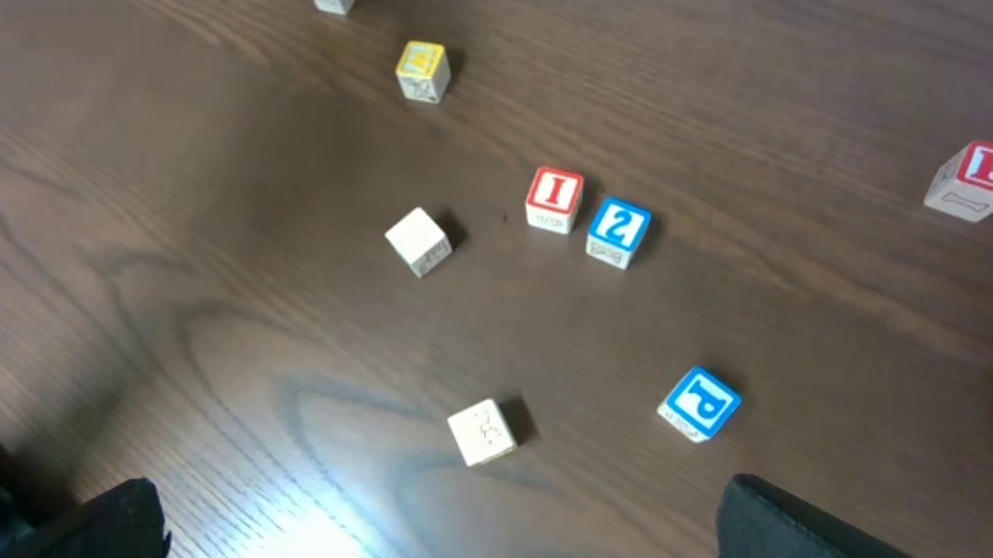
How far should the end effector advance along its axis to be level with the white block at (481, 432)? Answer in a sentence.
Moving straight along its axis, the tool tip reaches the level of the white block at (481, 432) after 20.2cm.
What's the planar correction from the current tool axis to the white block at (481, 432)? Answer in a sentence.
Aligning the claw with the white block at (481, 432) in the gripper's own frame takes 2.8cm right and 13.0cm down.
